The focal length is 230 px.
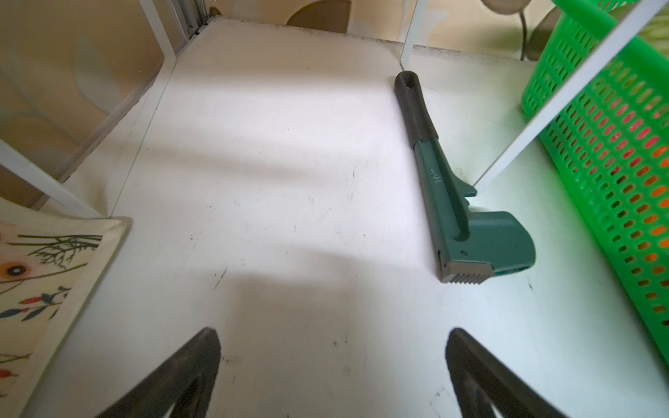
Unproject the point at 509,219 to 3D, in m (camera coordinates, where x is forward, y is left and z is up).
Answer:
(0.161, -0.122, -0.007)

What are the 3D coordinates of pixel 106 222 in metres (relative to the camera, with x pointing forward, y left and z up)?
(0.160, 0.157, -0.009)

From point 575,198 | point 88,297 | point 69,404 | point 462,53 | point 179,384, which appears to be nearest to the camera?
point 179,384

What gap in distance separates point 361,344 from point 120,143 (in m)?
0.254

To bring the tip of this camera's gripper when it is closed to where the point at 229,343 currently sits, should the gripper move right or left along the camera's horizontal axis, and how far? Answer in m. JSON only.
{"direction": "left", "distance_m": 0.060}

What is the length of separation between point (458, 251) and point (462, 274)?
14 millimetres

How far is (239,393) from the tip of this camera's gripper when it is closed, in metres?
0.070

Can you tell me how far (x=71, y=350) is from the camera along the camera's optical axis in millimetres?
128

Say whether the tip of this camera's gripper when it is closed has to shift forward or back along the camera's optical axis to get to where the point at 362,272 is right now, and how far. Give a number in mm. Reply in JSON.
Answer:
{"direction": "forward", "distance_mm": 66}

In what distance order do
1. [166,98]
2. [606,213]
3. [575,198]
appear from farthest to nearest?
[166,98] → [575,198] → [606,213]

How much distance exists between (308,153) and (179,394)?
173 millimetres

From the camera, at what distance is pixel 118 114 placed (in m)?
0.230

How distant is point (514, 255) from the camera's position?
5.92 inches

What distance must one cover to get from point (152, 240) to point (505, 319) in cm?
24.2

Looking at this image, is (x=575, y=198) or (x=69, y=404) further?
(x=575, y=198)

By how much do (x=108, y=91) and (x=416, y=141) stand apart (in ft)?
0.989

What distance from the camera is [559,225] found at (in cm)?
18.8

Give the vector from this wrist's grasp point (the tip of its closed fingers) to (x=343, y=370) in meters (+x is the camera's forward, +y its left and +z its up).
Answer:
(0.037, -0.006, -0.034)

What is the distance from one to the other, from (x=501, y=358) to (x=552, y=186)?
6.20 inches

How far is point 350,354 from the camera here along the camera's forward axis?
0.135m

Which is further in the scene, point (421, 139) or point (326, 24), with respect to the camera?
point (326, 24)

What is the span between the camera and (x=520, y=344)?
0.143 meters

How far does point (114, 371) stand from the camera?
0.409ft

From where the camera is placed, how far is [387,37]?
35.7 cm

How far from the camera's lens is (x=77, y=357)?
12.7 cm

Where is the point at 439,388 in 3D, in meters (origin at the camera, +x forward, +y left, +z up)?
(0.129, -0.059, -0.094)
